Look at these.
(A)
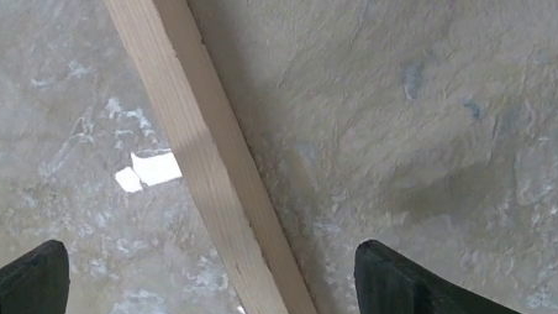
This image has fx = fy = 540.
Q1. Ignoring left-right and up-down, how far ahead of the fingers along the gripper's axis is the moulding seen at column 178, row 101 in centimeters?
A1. approx. 3.9 centimeters

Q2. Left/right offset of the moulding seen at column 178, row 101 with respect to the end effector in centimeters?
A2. 1.0 centimeters left

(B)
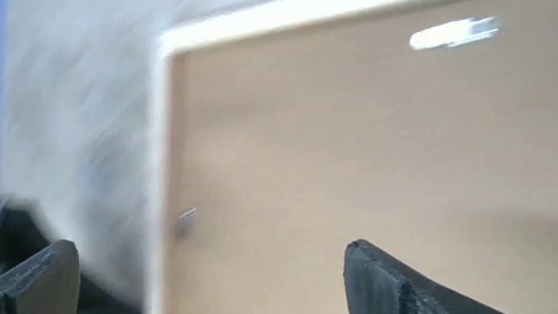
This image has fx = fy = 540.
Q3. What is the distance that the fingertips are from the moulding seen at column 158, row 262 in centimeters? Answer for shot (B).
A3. approx. 23.7 centimeters

